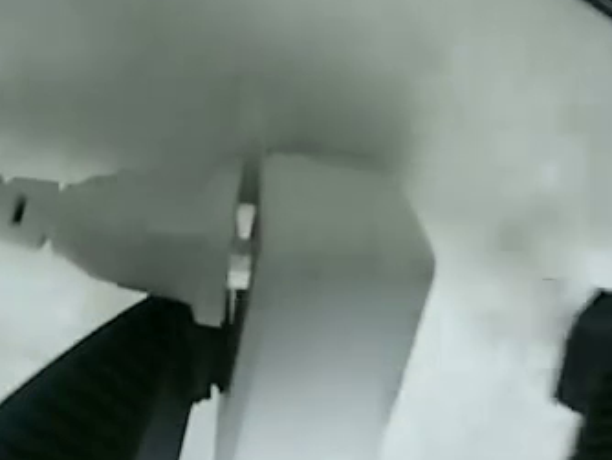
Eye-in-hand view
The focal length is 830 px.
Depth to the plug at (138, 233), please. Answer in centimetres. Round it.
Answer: Around 11 centimetres.
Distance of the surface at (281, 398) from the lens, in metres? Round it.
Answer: Around 0.11 metres.
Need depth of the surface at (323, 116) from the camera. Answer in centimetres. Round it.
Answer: Around 13 centimetres.
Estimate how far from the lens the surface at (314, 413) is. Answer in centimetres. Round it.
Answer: Around 12 centimetres.
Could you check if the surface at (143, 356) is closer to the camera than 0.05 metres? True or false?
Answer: False.
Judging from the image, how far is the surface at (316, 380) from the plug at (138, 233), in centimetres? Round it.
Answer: Around 3 centimetres.
